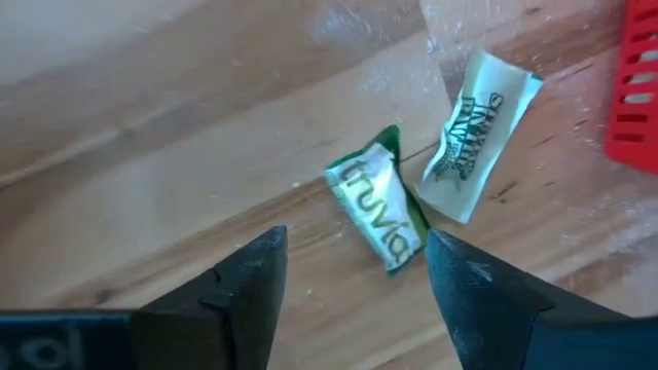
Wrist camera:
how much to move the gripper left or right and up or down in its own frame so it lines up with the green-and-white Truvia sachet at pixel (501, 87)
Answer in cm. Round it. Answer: It's 5 cm right and 5 cm up.
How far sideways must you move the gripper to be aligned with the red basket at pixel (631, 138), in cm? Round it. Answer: 10 cm right, approximately.
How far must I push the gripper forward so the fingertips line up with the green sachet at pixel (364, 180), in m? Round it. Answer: 0.02 m or so.
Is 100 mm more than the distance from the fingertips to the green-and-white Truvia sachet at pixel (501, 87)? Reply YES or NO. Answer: YES
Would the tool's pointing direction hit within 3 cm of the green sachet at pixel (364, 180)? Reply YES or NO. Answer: YES
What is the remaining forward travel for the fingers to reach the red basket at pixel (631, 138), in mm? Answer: Looks like 26 mm.
